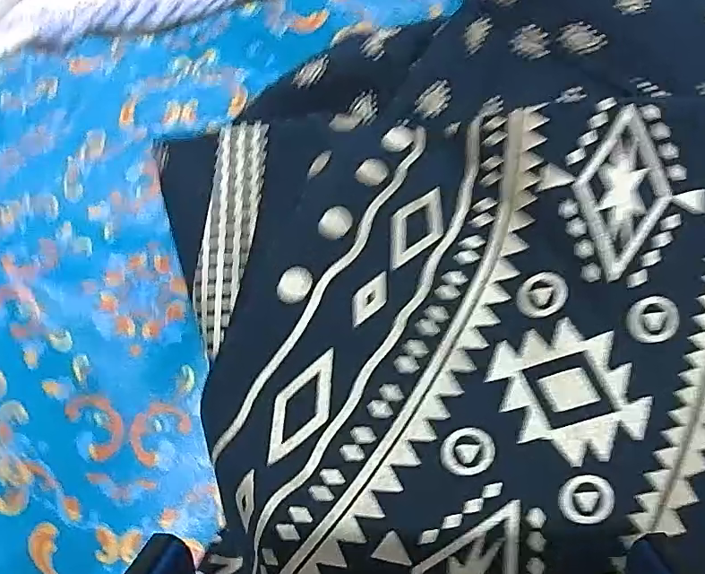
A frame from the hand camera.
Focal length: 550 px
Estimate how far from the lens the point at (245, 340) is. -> Maybe 5.5 inches.
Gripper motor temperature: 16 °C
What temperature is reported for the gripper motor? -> It is 16 °C.
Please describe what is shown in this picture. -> The picture shows a dark navy cloth with cream geometric motifs such as diamonds, zigzags and circles, resting on a bright blue patterned fabric, with the dark tips of what appears to be a gripper at the bottom edge.
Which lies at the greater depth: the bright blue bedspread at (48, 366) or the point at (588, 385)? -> That's the bright blue bedspread.
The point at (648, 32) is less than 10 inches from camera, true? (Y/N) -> Y.
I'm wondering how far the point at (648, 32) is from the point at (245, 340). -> ~5.7 inches
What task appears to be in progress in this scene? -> The gripper appears to be handling or preparing to handle a piece of cloth, possibly to fold it, although the exact task is not certain.
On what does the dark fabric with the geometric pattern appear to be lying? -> It appears to be lying on a bright blue fabric with an orange and yellow pattern.
